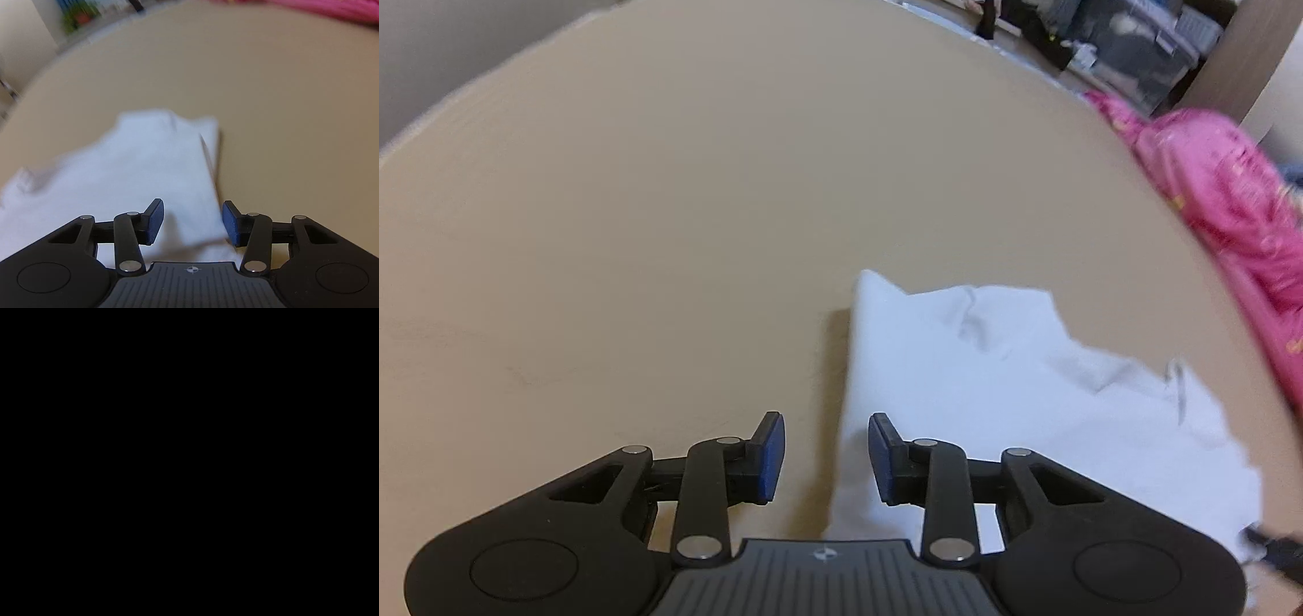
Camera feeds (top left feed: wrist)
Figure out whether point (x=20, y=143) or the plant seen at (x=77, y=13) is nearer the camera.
point (x=20, y=143)
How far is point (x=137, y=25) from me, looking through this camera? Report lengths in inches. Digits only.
36.7
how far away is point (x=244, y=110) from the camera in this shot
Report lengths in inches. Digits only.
11.5
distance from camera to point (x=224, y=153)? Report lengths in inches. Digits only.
10.0
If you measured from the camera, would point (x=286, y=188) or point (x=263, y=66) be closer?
point (x=286, y=188)
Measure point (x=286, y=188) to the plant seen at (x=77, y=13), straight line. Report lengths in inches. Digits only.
94.8
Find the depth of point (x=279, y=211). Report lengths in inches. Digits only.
7.4
